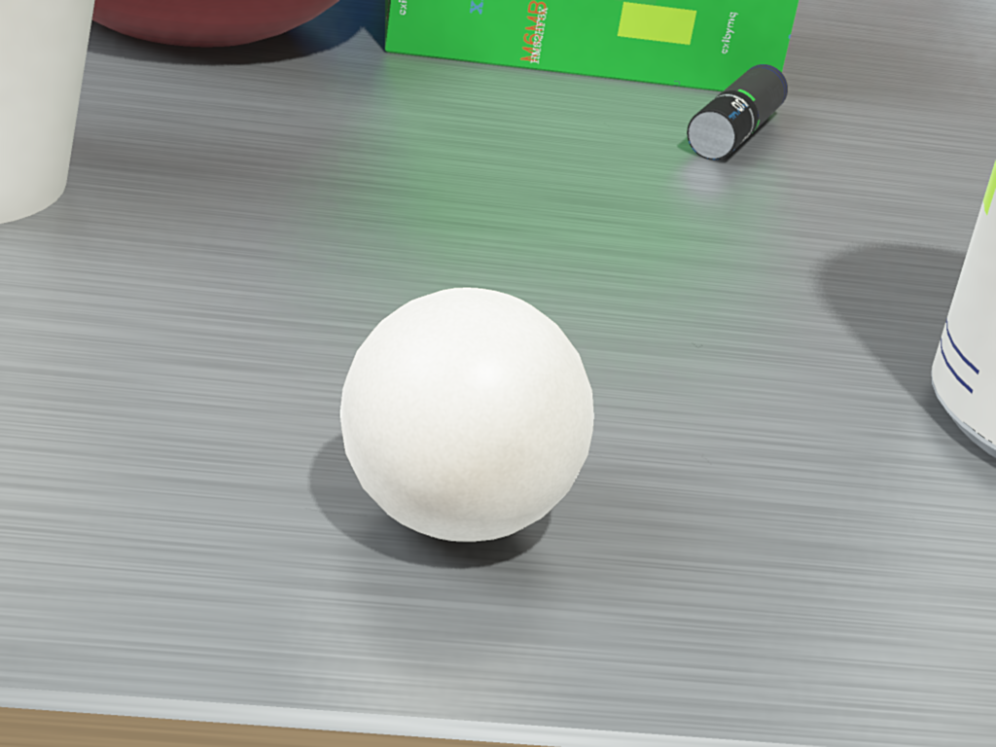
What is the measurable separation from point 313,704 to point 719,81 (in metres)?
0.311

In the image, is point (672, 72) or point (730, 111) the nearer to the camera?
point (730, 111)

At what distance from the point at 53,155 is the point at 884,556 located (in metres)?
0.198

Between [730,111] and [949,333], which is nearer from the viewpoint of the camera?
[949,333]

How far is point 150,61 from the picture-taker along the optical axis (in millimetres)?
474

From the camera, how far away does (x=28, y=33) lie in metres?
0.353

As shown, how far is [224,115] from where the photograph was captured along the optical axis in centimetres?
44.8

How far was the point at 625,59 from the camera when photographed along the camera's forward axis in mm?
513

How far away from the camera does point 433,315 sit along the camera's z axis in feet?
0.916

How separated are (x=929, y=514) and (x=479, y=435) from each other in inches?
4.06

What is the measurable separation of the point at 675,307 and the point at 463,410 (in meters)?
0.127

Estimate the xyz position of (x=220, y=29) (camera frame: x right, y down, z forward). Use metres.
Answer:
(-0.076, -0.094, 0.472)

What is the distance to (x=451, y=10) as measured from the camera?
0.502m

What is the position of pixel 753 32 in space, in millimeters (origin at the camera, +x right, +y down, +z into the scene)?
(76, -101, 511)

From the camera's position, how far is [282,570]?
282 millimetres

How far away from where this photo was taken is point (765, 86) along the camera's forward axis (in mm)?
490

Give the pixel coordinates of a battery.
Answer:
(736, 112)
